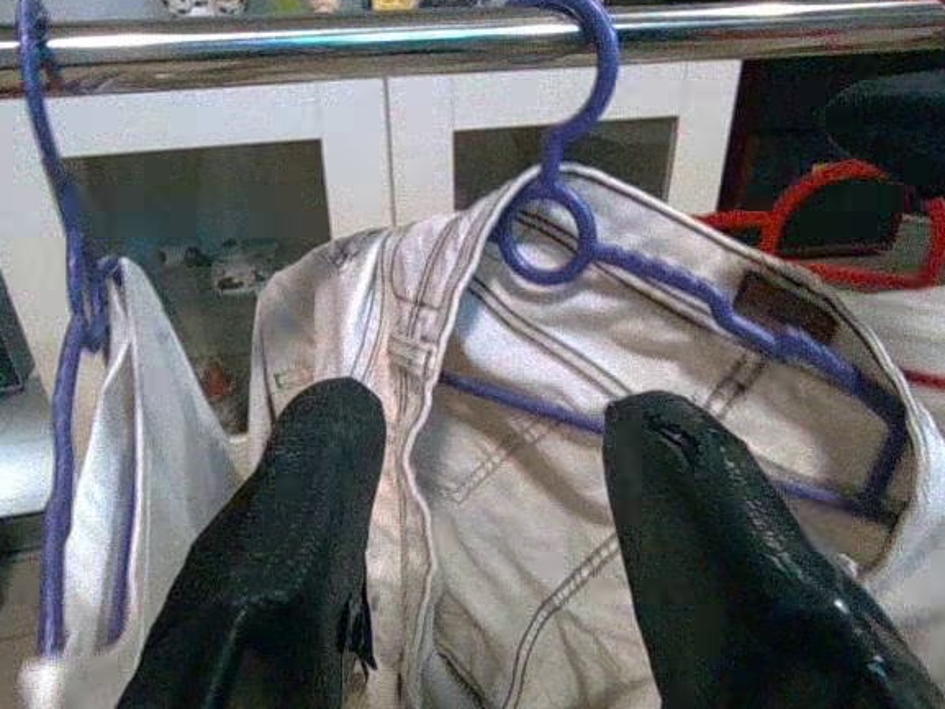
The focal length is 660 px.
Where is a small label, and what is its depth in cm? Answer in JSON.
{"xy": [768, 303], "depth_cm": 24.9}
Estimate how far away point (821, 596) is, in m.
0.06
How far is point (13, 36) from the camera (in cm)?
20.0
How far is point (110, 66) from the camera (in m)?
0.21
